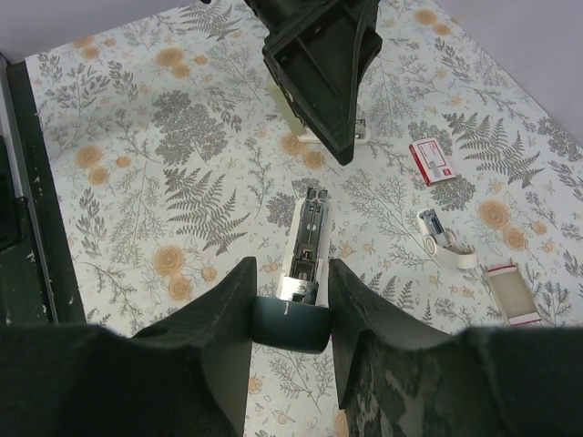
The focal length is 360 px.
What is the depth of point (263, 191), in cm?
49.1
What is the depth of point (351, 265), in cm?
44.4
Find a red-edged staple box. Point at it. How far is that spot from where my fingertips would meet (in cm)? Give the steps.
Where the fingertips would meet: pixel (293, 267), depth ~ 14.9 cm
Red-edged staple box: pixel (435, 168), depth ~ 48.3 cm
Forward = object depth - fingertip depth = 48.3 - 14.9 = 33.4 cm
Right of the fingertips ~ 19.3 cm
Down from the fingertips ~ -9.2 cm
Total distance = sqrt(forward**2 + right**2 + down**2) = sqrt(33.4**2 + 19.3**2 + (-9.2)**2) = 39.7 cm
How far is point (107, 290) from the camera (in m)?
0.440
